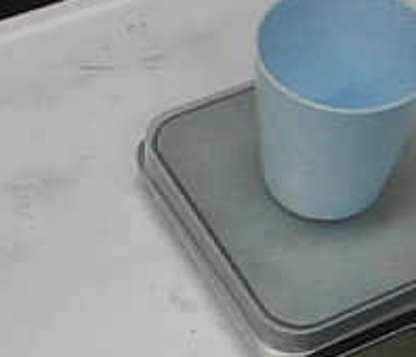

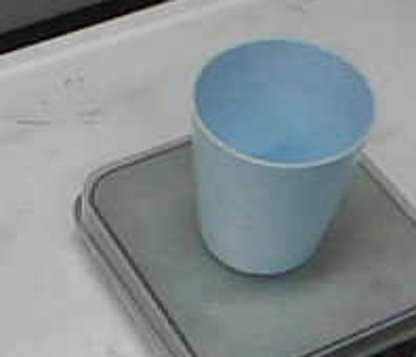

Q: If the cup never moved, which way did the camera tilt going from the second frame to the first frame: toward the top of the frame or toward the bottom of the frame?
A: Toward the bottom of the frame.
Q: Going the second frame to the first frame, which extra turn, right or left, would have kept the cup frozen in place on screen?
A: Right.
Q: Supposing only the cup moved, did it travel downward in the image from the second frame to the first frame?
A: No.
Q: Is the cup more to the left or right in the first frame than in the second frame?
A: Right.
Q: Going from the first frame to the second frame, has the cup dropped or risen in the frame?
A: Dropped.
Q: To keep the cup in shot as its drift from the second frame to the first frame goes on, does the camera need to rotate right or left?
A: Right.
